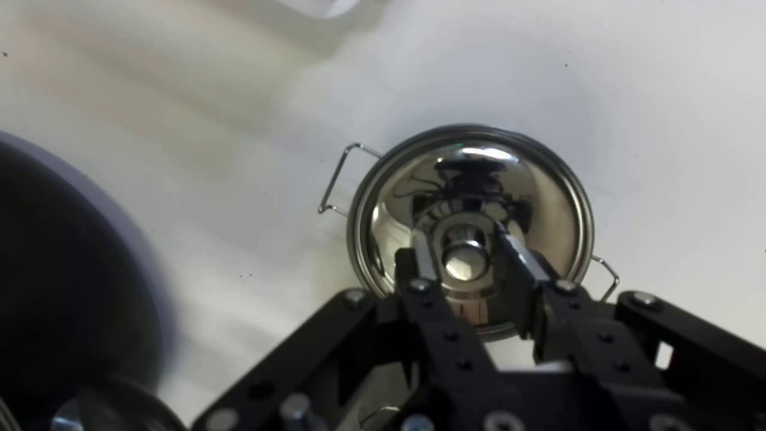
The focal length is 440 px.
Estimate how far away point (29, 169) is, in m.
0.225
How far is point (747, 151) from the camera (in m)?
0.191
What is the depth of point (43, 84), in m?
0.221
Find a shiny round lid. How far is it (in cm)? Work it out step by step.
Position in the image: (471, 175)
Edge pixels: (363, 182), (586, 265)
Size in the image = √((586 - 363)² + (265 - 182)²) = 238 px
Physical size ≈ 10.4 cm
Distance = focal length · physical size / size in the image = 440 · 10.4 / 238 = 19.2 cm
